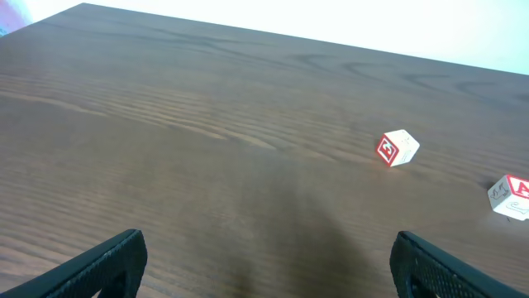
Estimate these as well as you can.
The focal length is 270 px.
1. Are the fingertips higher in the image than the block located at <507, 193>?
no
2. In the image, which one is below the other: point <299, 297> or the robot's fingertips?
point <299, 297>
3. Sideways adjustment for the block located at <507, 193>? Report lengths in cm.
24.8 cm right
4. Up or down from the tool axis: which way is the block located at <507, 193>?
down
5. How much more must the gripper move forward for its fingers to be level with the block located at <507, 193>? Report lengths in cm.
15.5 cm
